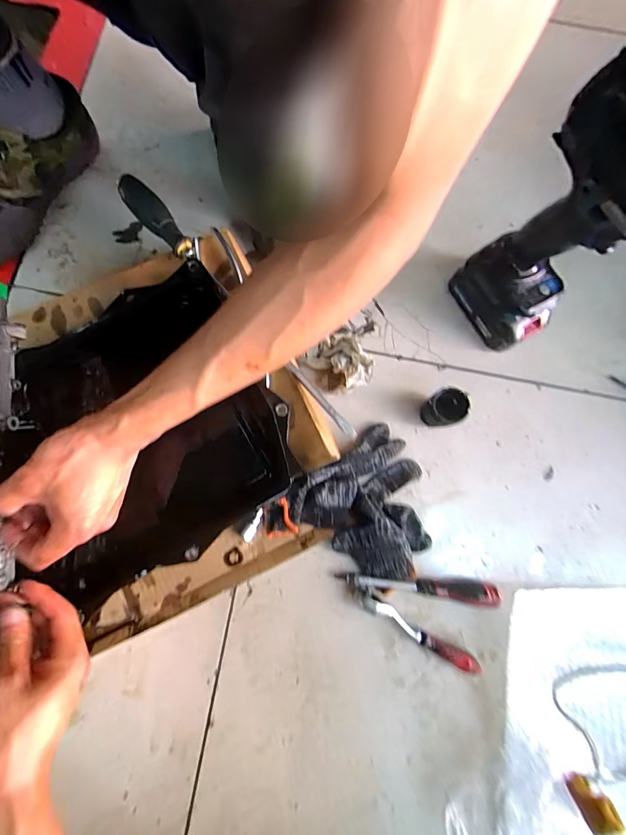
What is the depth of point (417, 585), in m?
0.38
